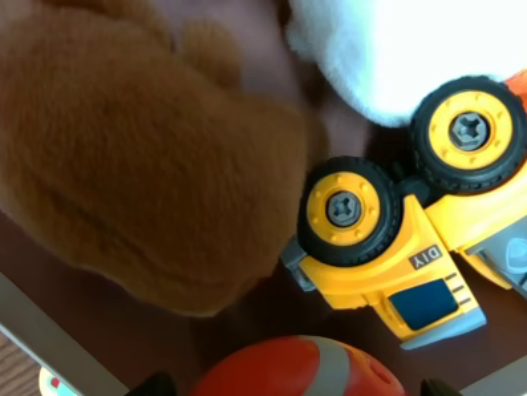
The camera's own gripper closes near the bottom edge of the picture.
L/R offset to the brown plush from the tips? No need to be exact.
left by 0.04 m

How far forward of the tool tip is the brown plush, along the tool axis? No need to be exact.
0.03 m

